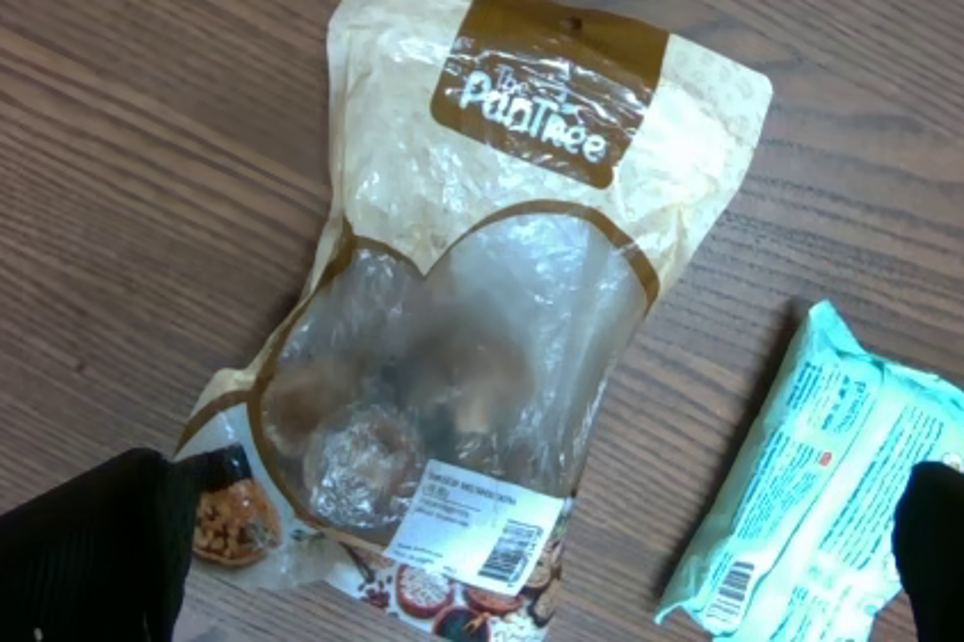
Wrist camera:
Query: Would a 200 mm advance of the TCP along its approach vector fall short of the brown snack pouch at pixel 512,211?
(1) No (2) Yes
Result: 1
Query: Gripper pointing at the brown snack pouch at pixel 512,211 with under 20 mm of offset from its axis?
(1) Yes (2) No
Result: 2
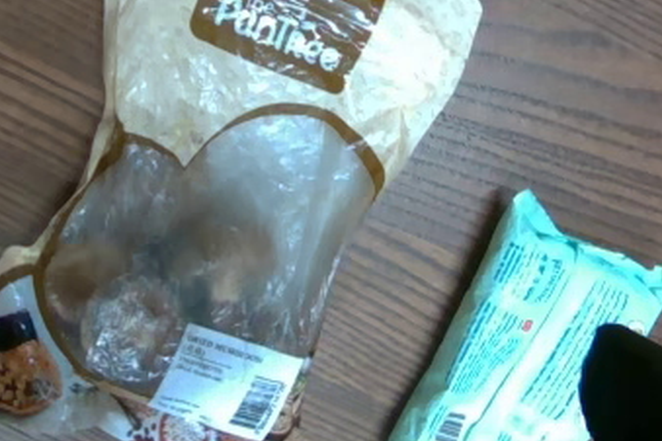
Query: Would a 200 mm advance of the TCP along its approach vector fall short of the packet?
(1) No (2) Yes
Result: 1
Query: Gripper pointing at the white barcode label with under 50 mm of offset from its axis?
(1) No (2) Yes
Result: 1
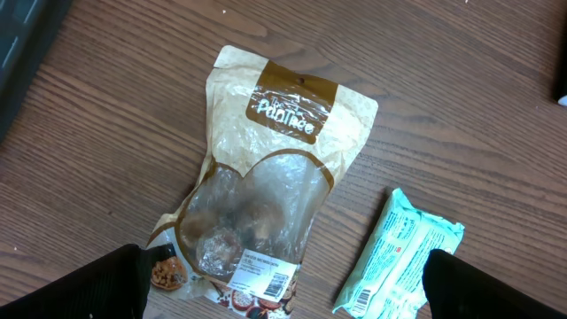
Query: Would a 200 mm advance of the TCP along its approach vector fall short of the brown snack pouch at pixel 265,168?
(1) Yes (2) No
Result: 2
